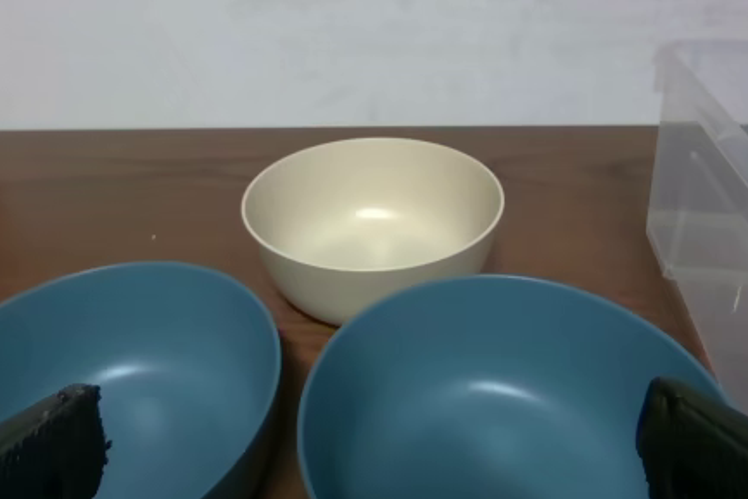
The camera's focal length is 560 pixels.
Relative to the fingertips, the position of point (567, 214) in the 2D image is higher.
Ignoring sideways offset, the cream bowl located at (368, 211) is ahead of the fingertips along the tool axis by 33.5 centimeters.
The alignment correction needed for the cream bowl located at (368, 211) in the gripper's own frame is 0.7 centimeters to the right and 12.6 centimeters down.
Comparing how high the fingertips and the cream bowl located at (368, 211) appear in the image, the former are lower.
